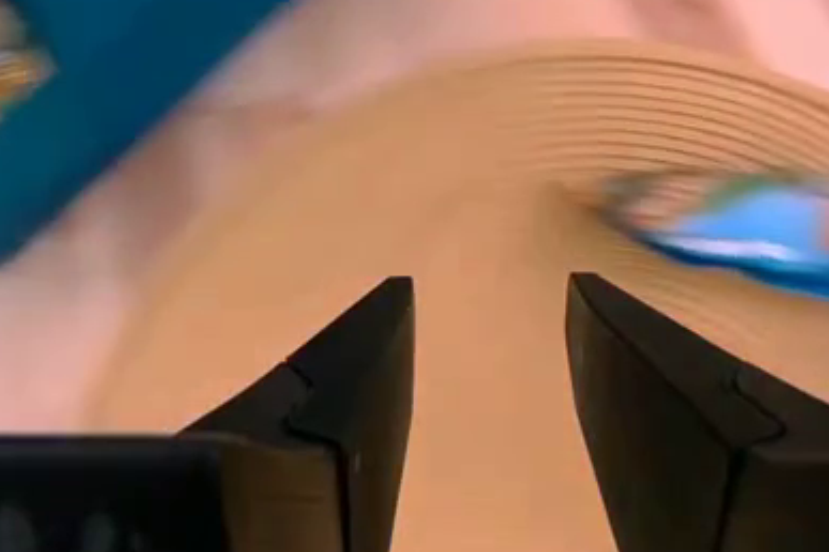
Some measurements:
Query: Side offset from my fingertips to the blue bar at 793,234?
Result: From here, 4.2 inches right.
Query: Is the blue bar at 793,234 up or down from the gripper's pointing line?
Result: It's down in the gripper's frame.
